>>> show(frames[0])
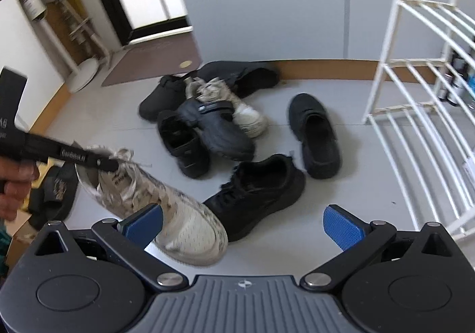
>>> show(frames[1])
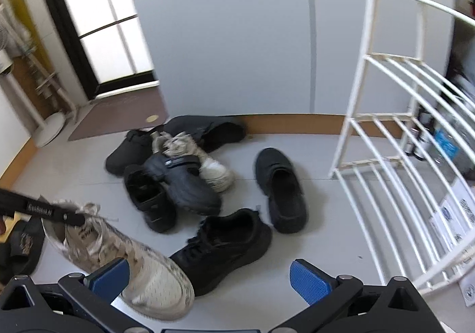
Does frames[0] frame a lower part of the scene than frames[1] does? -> yes
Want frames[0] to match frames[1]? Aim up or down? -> up
